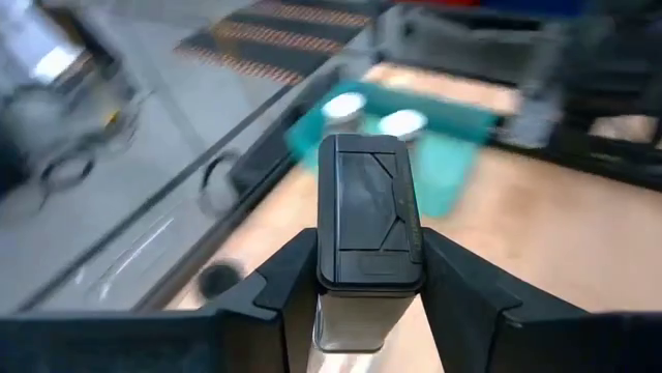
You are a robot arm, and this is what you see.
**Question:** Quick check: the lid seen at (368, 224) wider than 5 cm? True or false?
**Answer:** False.

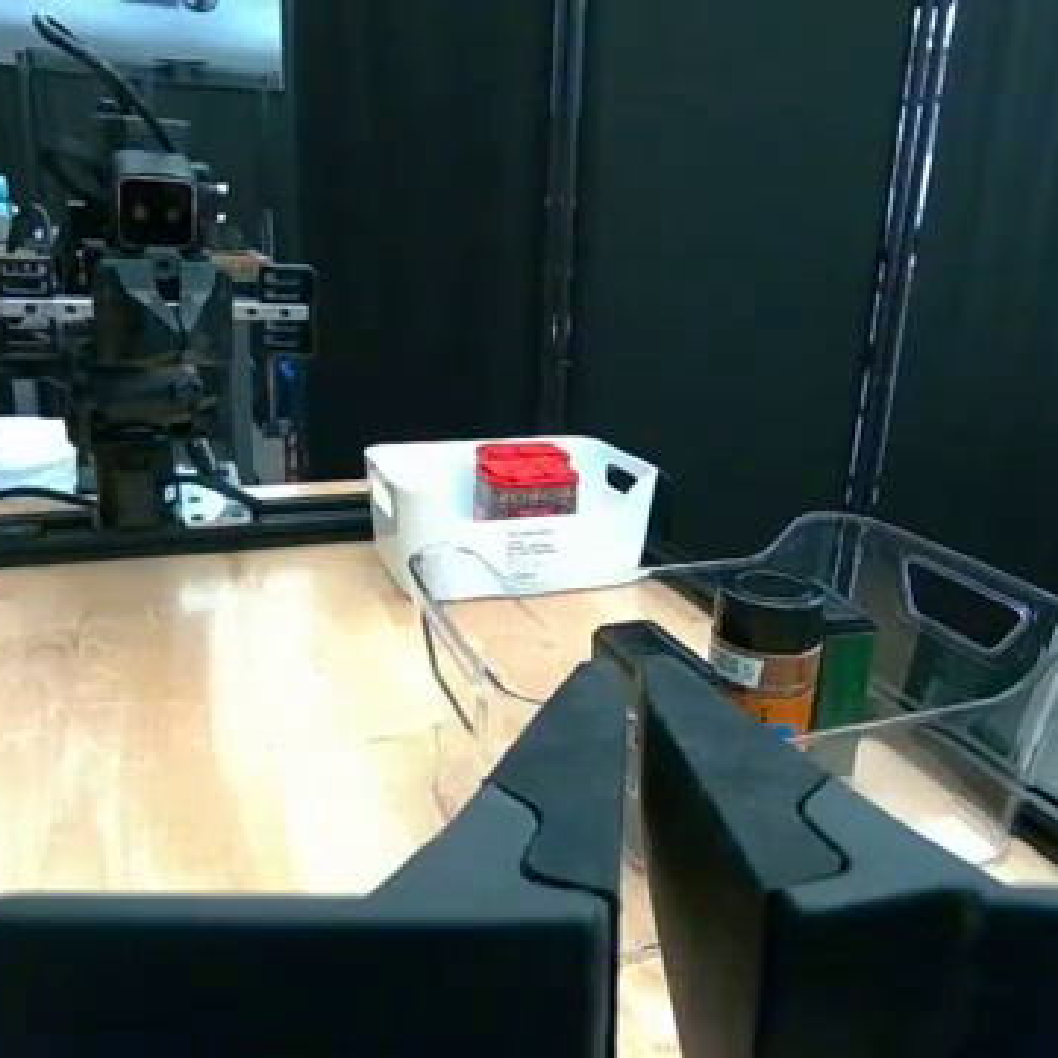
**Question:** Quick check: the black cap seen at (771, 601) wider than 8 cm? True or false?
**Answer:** False.

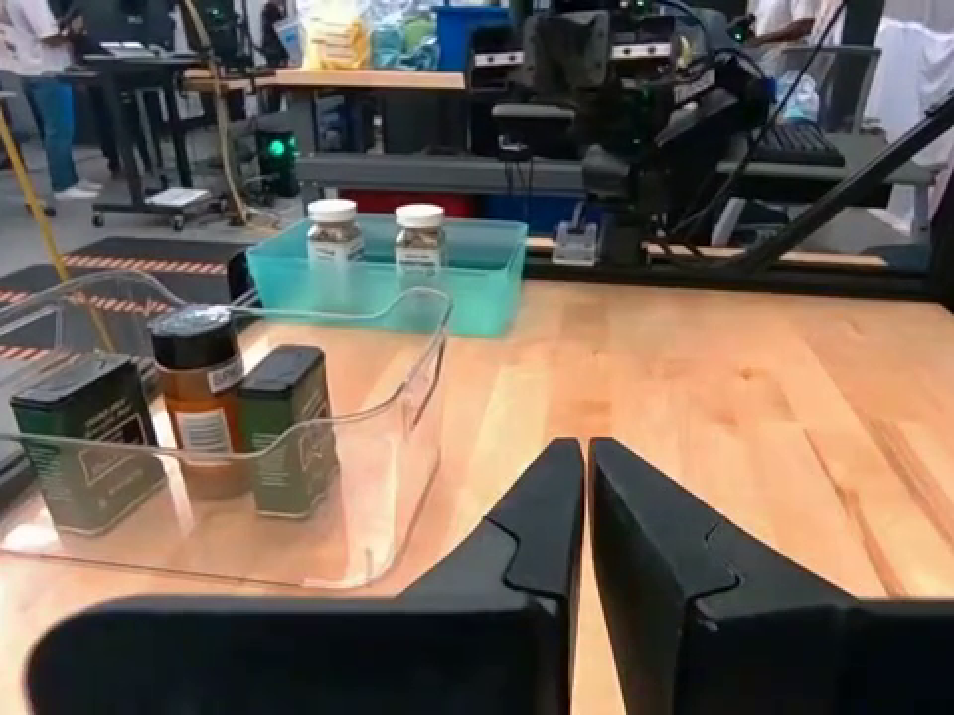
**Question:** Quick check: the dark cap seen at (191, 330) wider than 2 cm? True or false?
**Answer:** True.

